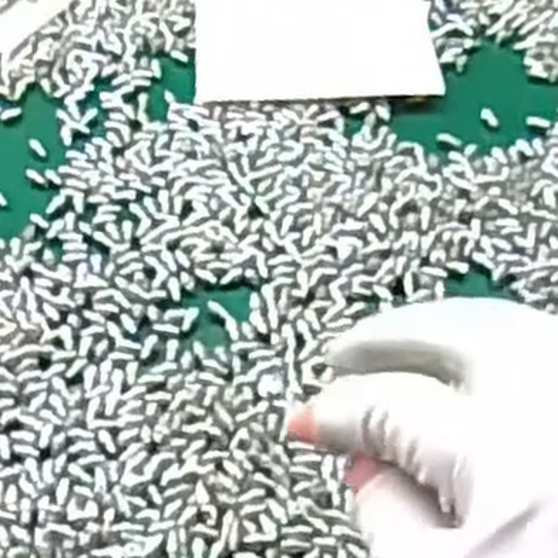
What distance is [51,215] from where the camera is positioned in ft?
1.447

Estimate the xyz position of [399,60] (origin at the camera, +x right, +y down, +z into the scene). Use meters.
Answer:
(0.055, -0.101, 0.505)

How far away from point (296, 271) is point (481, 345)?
0.139 metres

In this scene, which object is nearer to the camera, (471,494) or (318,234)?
(471,494)

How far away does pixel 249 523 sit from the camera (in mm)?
350

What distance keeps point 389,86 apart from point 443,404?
246mm

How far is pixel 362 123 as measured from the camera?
483 millimetres

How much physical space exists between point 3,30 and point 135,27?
2.55 inches

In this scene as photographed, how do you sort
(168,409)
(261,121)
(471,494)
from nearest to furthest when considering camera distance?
(471,494) < (168,409) < (261,121)

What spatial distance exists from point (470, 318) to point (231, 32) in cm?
26.1

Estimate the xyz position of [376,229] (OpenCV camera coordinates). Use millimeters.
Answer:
(38, -20, 435)

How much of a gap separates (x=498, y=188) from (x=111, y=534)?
215 mm

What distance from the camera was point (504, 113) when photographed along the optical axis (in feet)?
1.608

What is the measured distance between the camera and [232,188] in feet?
1.484

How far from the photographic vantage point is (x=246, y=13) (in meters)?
0.530

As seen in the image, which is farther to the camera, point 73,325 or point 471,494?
point 73,325

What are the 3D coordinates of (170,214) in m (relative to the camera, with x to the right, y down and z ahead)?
(-0.045, -0.027, 0.442)

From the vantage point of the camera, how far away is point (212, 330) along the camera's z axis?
0.403m

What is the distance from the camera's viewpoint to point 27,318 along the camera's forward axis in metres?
0.403

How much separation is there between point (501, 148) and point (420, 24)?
88 millimetres

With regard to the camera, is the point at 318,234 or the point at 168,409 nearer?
the point at 168,409

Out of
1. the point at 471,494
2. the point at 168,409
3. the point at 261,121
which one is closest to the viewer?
the point at 471,494

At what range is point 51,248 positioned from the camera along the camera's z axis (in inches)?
16.84
